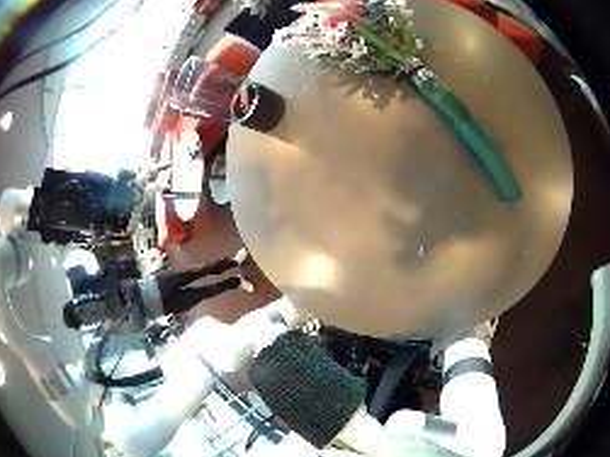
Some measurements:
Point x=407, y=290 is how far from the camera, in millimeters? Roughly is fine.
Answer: About 303 mm.
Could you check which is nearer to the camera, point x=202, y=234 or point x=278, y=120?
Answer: Point x=278, y=120.
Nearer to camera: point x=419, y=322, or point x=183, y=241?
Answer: Point x=419, y=322.
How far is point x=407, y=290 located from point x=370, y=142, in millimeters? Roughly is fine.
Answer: About 285 mm.
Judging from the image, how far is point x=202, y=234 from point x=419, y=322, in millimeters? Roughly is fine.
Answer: About 2738 mm.
